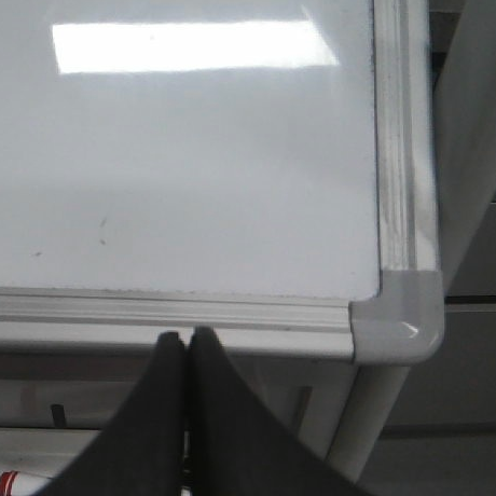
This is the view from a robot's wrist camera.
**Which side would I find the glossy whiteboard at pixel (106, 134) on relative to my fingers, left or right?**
Left

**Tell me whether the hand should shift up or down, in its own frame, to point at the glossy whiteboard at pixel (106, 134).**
Up

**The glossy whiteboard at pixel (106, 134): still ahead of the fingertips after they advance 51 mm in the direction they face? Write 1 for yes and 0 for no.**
1

